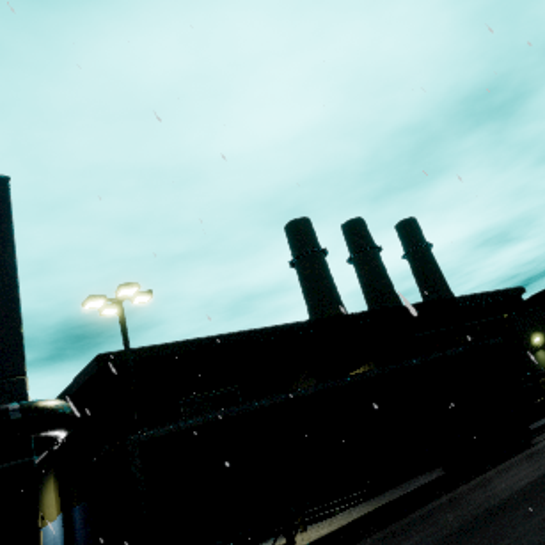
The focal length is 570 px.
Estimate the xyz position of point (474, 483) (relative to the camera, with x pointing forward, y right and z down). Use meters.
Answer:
(17.81, 6.24, 6.08)

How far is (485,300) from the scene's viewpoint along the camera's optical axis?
171ft

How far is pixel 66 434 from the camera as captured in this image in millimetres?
20653

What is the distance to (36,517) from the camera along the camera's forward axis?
19191mm

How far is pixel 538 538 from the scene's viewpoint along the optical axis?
8259 mm

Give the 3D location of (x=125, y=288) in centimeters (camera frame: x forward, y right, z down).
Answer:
(2233, -511, 23)

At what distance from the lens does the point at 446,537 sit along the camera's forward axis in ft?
37.7

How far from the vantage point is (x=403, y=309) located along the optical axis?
45.3 metres

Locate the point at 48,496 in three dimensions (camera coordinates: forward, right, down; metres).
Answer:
(42.27, -13.49, 13.28)

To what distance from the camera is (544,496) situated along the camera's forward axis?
11.1m

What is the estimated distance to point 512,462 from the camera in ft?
62.6

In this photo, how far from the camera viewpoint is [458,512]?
13.8 metres
